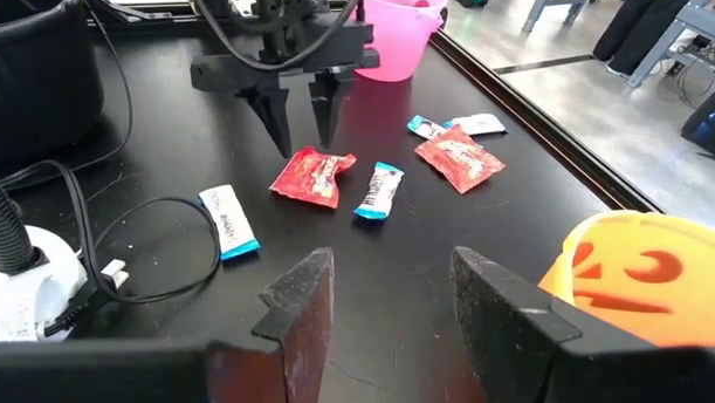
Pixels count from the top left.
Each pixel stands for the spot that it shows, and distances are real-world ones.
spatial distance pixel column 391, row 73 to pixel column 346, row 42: 0.26m
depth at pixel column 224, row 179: 0.39m
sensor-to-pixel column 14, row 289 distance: 0.24m
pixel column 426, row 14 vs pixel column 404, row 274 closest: pixel column 404, row 274
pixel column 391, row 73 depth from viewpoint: 0.57m
